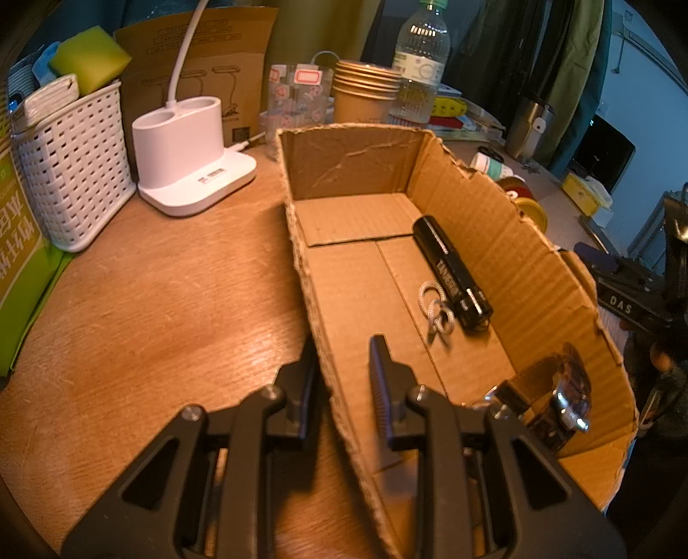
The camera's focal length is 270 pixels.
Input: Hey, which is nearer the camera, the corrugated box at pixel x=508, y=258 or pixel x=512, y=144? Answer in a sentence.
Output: For the corrugated box at pixel x=508, y=258 versus pixel x=512, y=144, closer to the camera is the corrugated box at pixel x=508, y=258.
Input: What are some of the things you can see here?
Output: Cardboard box, flashlight, white basket, paper cups, plastic bottle, white lamp base
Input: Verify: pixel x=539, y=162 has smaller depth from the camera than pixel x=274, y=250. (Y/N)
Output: N
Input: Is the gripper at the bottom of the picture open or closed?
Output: The gripper is open, with its two jaws apart on either side of the box's edge.
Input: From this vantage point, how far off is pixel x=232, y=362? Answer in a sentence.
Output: From where the picture was taken, pixel x=232, y=362 is about 12 centimeters away.
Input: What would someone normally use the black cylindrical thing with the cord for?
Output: Lighting up dark places
